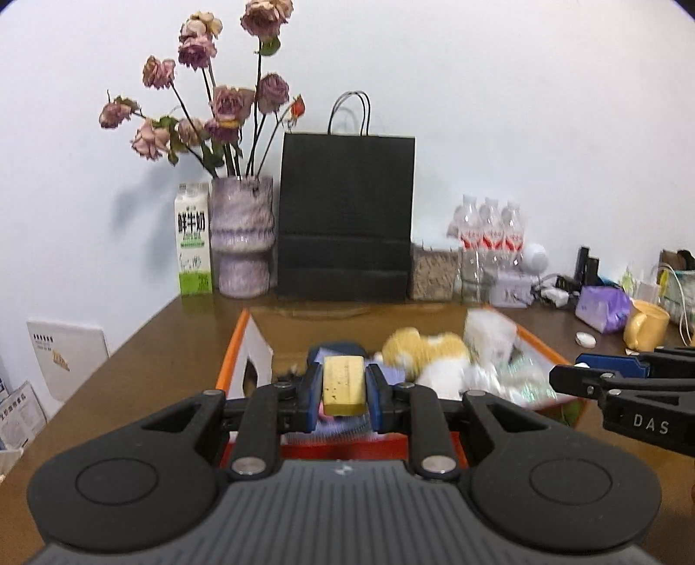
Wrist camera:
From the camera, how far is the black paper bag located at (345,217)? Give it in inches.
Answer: The black paper bag located at (345,217) sits 24.2 in from the camera.
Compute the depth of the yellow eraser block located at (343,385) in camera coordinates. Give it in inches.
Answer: The estimated depth of the yellow eraser block located at (343,385) from the camera is 5.3 in.
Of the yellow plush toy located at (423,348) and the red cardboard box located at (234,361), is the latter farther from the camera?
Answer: No.
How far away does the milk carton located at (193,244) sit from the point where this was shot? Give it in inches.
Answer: The distance from the camera to the milk carton located at (193,244) is 24.6 in.
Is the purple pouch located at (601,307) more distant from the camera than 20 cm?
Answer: Yes.
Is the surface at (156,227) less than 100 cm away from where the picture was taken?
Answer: Yes.
